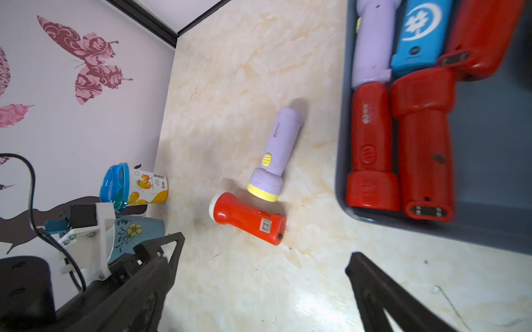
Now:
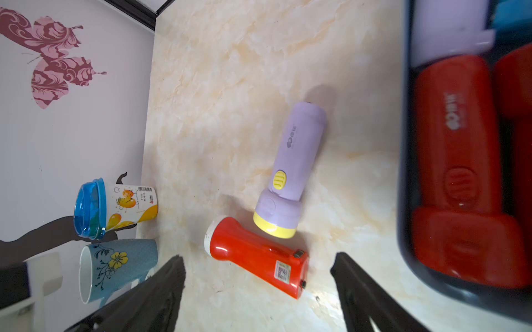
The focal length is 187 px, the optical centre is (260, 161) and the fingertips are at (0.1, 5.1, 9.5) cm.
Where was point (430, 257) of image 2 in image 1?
[352, 199]
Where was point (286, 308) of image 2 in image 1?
[268, 260]
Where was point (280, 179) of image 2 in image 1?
[267, 158]
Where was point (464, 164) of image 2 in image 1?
[369, 143]
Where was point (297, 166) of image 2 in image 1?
[280, 151]
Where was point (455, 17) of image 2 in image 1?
[371, 60]
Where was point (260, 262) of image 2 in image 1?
[250, 221]
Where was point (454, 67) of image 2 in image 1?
[368, 88]
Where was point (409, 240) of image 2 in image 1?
[344, 193]
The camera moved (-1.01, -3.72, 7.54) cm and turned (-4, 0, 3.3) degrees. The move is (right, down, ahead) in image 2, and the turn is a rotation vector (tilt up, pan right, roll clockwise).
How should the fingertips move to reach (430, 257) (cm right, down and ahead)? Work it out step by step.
In image 1: (352, 199)
Lens distortion: small
Without the rotation = (352, 199) rotated by (4, 0, -3.3) degrees = (353, 180)
Parallax in x = 353 - 430 = -77 px
Pixels from centre = 353 - 260 = 93 px
Depth = (focal length · move right - pixels from centre · move ahead) / parallax = (187 · (-1.01) - 93 · 7.54) / (-77) = (-188.87 - 701.22) / (-77) = -890.09 / (-77) = 11.6 cm
Right of the camera ≈ 10.6 cm
Down from the camera ≈ 5.6 cm
From the fingertips = (right, down, depth) - fingertips = (10.6, 5.6, 11.6) - (0.1, 5.1, 9.5) = (10.5, 0.5, 2.1) cm
If I closed now, would that point be between the fingertips? no
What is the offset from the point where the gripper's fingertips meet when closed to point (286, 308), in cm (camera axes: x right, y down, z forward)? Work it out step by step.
In image 1: (268, 260)
Lens distortion: small
Without the rotation = (268, 260) rotated by (4, 0, -3.3) degrees = (273, 243)
Parallax in y = 243 - 308 = -65 px
Pixels from centre = 243 - 161 = 82 px
Depth = (focal length · move down - pixels from centre · move ahead) / parallax = (187 · (-3.72) - 82 · 7.54) / (-65) = (-695.64 - 618.28) / (-65) = -1313.92 / (-65) = 20.2 cm
Right of the camera ≈ 2.9 cm
Down from the camera ≈ 14.9 cm
From the fingertips = (right, down, depth) - fingertips = (2.9, 14.9, 20.2) - (0.1, 5.1, 9.5) = (2.8, 9.8, 10.7) cm
If I closed now, would that point be between the fingertips? no
